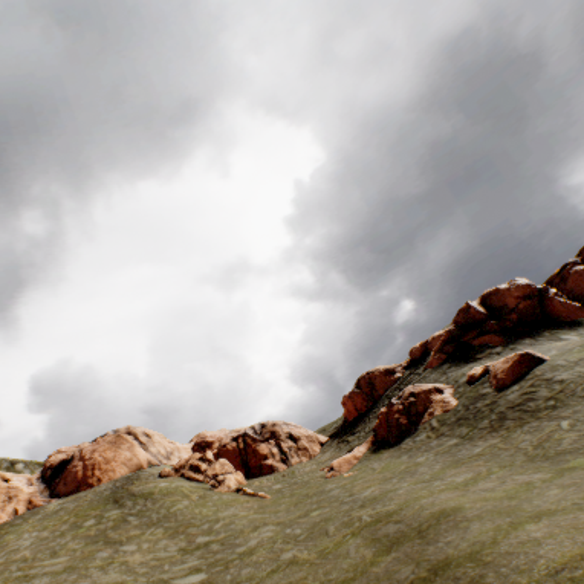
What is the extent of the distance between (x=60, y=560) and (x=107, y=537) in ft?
9.44

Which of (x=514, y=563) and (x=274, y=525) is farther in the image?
(x=274, y=525)

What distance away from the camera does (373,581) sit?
1235 centimetres

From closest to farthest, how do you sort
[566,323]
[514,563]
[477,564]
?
[514,563], [477,564], [566,323]

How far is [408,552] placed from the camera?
43.0ft

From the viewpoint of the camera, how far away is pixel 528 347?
110 ft

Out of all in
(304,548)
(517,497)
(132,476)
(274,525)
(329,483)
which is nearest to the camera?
(517,497)

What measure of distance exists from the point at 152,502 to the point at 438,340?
1054 inches

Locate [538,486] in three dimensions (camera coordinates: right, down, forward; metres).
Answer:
(7.44, 6.03, 14.75)

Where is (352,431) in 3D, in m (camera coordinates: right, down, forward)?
(5.22, 12.63, 42.30)

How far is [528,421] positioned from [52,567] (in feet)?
77.5

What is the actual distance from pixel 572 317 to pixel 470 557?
3029cm

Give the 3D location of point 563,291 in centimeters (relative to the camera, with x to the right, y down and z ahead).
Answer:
(2316, 47, 4465)

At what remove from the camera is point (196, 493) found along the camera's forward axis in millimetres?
30550

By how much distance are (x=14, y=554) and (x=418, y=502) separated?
22.8 m

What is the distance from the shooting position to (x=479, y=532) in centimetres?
1216

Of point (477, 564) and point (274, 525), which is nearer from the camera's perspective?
point (477, 564)

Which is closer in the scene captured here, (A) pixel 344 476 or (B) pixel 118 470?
(A) pixel 344 476

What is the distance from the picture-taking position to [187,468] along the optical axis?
121 feet

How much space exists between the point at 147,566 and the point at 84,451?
29858 mm

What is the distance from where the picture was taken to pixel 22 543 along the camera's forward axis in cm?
2655

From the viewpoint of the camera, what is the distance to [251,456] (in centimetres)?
4152

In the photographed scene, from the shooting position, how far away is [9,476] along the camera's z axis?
152 ft
